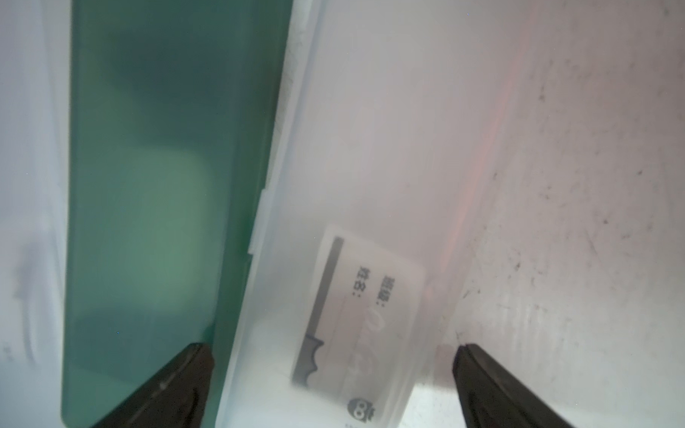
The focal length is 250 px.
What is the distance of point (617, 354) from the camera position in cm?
10.4

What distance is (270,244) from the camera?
11.5 cm

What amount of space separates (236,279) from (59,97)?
0.11 metres

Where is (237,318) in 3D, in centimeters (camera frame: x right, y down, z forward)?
(-4.6, 4.3, 11.1)

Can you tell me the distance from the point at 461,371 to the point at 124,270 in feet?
0.45

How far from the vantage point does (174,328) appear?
10.5 centimetres

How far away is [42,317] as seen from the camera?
12.4 centimetres

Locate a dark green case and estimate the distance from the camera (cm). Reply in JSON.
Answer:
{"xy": [164, 184], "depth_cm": 10.0}

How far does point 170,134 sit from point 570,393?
191mm

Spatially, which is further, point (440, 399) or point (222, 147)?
point (440, 399)

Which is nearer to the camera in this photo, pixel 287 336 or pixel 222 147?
pixel 222 147

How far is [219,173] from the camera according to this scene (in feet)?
0.32

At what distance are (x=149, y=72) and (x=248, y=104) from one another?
4.0cm

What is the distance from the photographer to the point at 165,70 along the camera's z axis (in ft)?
0.31

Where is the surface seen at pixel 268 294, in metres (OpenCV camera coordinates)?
(-0.034, 0.035, 0.118)

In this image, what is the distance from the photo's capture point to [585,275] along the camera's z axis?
10.2cm

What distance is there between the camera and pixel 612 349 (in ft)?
0.34
